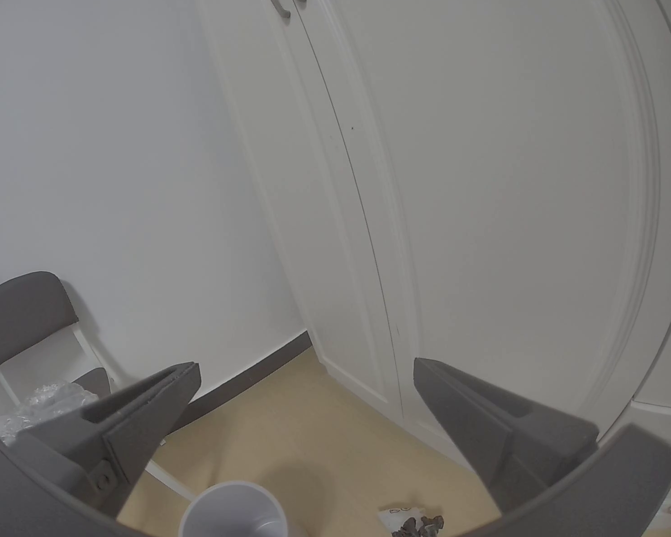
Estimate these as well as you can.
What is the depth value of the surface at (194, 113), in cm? 62.5
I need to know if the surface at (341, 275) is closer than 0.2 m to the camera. nope
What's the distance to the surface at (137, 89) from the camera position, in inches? 18.7
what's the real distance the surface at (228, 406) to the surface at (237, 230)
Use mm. 733
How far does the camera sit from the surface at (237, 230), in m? 0.810
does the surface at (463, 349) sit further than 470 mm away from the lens nope
